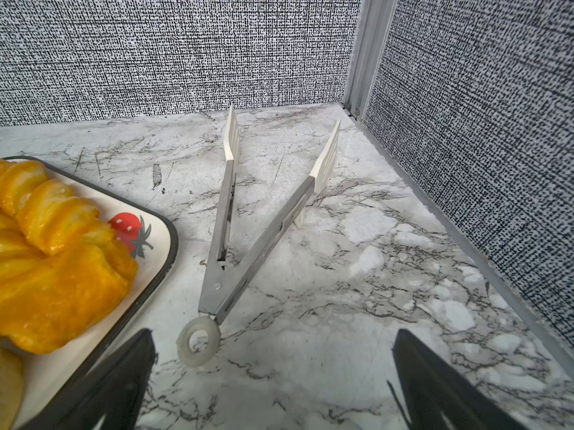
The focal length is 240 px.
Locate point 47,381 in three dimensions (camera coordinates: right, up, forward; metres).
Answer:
(-0.148, -0.097, 0.145)

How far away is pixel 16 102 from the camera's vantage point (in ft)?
1.13

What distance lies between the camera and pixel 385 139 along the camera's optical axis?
43.3cm

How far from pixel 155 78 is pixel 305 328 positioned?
16.35 inches

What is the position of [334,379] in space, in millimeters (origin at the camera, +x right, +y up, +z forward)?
(30, -99, 160)

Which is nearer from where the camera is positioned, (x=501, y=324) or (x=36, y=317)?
(x=36, y=317)

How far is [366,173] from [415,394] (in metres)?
0.25

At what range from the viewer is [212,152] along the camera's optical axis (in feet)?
1.03

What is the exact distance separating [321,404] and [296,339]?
0.04 metres

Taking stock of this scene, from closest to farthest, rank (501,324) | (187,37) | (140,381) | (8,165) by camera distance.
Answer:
1. (140,381)
2. (501,324)
3. (8,165)
4. (187,37)

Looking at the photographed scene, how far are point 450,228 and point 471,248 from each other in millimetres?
31

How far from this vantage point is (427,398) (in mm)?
81

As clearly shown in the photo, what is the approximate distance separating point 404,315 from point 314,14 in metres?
0.42

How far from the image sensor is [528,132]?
234 millimetres

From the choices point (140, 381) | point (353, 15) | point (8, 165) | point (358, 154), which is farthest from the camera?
point (353, 15)

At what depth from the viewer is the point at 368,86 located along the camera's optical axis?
446 millimetres

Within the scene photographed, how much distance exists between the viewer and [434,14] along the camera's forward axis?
302mm

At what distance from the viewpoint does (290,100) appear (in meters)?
0.46

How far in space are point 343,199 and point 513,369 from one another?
17.5 cm

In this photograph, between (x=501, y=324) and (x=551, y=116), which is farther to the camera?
(x=551, y=116)

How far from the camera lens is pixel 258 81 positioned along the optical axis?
0.42 m

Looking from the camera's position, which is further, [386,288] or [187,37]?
[187,37]

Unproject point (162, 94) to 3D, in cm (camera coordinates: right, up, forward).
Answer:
(-21.2, 19.2, 39.2)
